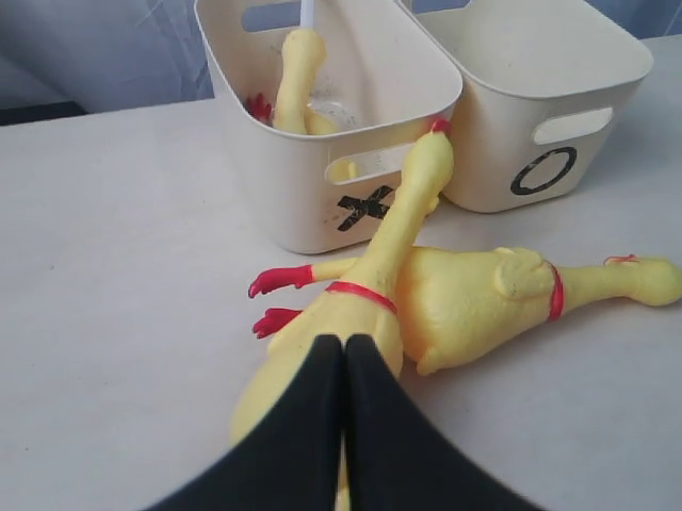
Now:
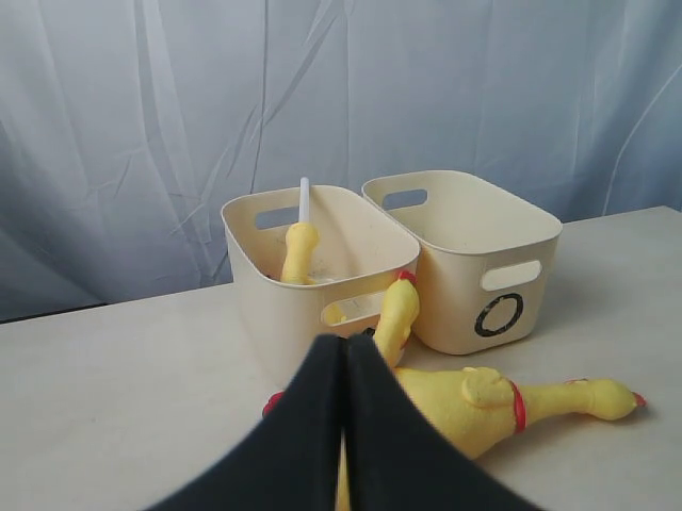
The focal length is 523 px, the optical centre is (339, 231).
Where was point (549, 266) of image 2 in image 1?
[619, 111]
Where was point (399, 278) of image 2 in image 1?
[431, 130]
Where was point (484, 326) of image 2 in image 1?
[522, 183]
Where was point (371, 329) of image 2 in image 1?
[388, 188]
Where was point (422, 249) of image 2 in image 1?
[465, 86]
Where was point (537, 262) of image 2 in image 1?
[609, 109]
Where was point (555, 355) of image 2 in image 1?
[597, 217]
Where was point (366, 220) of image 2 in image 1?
[390, 31]
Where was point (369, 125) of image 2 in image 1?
out of view
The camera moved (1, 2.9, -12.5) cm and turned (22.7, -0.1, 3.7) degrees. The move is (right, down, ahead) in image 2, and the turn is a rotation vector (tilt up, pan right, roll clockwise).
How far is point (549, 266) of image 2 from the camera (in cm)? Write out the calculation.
Match in image 1: (619, 111)
Lens distortion: small
Corrected for the turn = (619, 111) rotated by (-22.7, 0.1, -3.7) degrees = (614, 303)
Disparity in x = 614 - 549 = 65 px
Pixels from centre = 614 - 339 = 275 px
Depth = (focal length × move right - pixels from centre × move ahead) / disparity = (523 × 1 - 275 × (-12.5)) / 65 = (523 - (-3437.5)) / 65 = 3960.5 / 65 = 60.9 cm
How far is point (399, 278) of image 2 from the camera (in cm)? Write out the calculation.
Match in image 1: (431, 130)
Lens distortion: small
Corrected for the turn = (431, 130) rotated by (-22.7, 0.1, -3.7) degrees = (432, 334)
Disparity in y = 334 - 278 = 56 px
Pixels from centre = 334 - 231 = 103 px
Depth = (focal length × move down - pixels from centre × move ahead) / disparity = (523 × 2.9 - 103 × (-12.5)) / 56 = (1516.7 - (-1287.5)) / 56 = 2804.2 / 56 = 50.1 cm
